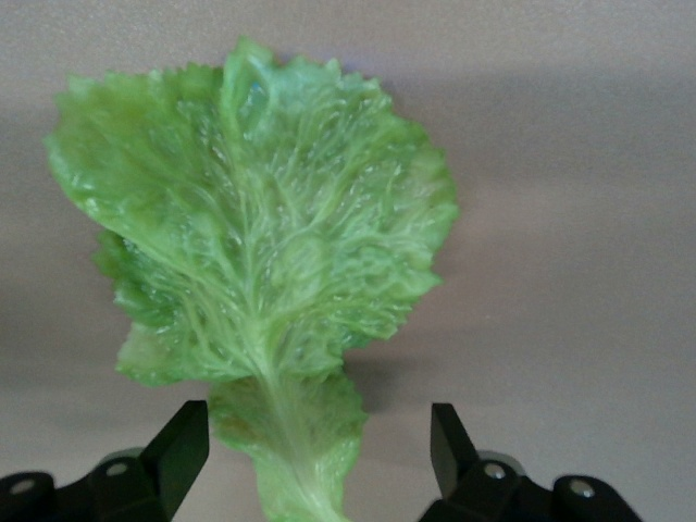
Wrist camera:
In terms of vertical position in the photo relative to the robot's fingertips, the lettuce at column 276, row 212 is further up.
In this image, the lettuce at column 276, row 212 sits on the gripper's left.
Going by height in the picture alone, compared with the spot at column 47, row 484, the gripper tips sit higher.
